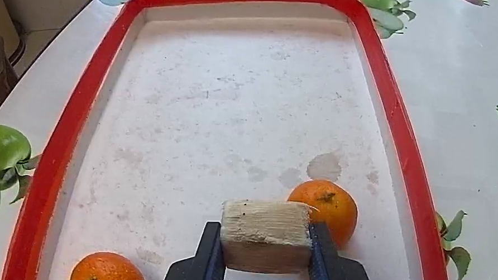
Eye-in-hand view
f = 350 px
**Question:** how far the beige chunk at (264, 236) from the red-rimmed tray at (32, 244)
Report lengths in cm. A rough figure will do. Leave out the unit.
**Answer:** 13

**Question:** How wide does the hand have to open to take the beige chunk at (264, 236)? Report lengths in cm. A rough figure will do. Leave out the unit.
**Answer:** 3

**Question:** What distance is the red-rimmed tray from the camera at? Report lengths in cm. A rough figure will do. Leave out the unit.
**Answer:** 15

